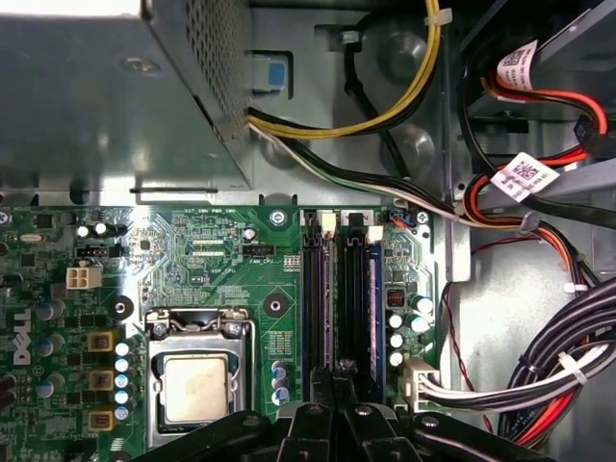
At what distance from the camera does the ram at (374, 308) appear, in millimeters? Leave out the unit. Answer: 175
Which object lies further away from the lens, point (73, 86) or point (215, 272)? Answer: point (215, 272)
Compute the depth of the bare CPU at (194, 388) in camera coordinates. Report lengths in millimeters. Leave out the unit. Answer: 180
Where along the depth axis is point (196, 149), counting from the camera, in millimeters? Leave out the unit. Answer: 116
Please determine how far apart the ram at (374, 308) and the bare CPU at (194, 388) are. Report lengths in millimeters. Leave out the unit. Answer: 93
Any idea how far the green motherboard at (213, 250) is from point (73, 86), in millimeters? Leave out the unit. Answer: 124
